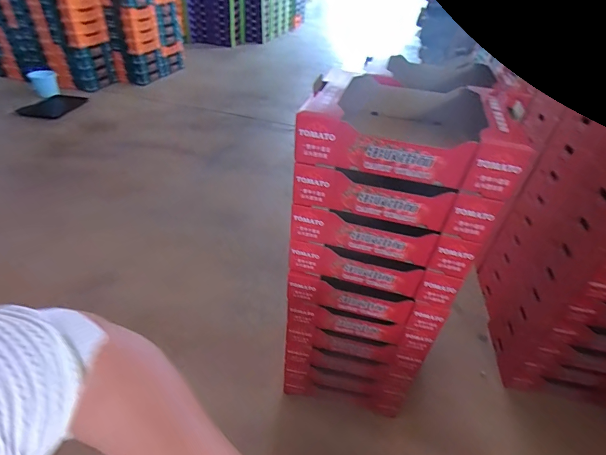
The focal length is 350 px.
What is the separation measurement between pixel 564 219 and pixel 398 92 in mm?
727

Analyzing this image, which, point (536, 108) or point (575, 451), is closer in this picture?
point (575, 451)

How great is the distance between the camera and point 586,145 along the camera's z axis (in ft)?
3.555

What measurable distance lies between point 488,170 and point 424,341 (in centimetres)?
51.8

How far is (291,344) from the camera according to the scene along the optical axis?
1.077 meters

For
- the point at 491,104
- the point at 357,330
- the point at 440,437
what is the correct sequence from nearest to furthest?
the point at 491,104, the point at 357,330, the point at 440,437

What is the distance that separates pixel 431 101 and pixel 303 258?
472 millimetres

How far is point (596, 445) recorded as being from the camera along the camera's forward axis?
1.175m

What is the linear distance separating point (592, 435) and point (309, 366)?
0.991m

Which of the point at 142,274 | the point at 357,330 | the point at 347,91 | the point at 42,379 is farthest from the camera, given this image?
the point at 142,274

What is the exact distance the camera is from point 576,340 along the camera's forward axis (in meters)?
1.070

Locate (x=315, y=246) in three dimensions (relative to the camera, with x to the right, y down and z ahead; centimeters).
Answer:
(2.9, 4.4, 82.9)

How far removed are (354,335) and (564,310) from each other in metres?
0.649

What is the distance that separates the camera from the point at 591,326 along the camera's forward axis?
102.9cm

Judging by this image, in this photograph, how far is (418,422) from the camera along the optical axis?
141.1 cm

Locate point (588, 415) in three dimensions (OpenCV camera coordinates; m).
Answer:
(0.977, 0.644, 1.197)

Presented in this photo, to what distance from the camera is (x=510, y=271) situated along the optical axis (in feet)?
4.737

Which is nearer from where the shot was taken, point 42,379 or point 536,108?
point 42,379

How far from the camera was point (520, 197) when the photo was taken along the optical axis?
141.0 cm

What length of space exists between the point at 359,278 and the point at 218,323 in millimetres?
948

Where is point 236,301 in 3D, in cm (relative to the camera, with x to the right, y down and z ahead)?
(-31.3, 35.0, 165.4)

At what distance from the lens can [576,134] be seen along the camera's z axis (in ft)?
3.674

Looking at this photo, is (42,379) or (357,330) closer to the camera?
(42,379)
